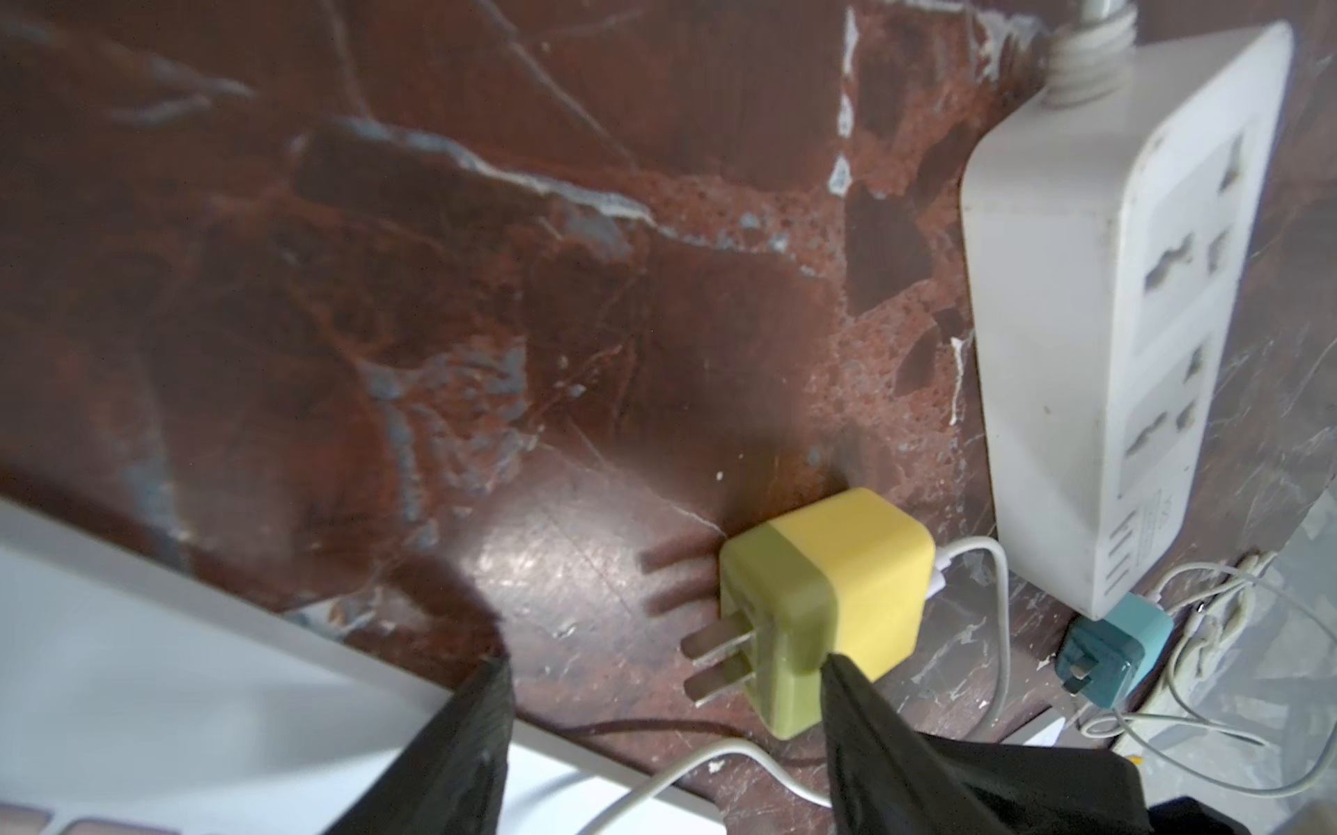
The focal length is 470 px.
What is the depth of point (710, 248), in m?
0.085
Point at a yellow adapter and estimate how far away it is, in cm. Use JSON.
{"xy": [824, 578], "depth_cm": 9.8}
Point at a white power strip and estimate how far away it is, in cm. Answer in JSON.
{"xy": [1111, 189], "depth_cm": 8.3}
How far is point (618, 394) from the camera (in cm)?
8.8
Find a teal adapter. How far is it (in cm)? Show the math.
Position in the image: (1111, 650)
Edges: (1086, 697), (1138, 596)
Size in the image = √((1138 − 1086)² + (697 − 596)²) = 114 px
True size ≈ 5.7 cm
Depth = focal length × true size / size in the image = 470 × 5.7 / 114 = 23.5 cm
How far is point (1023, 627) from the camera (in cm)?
22.1
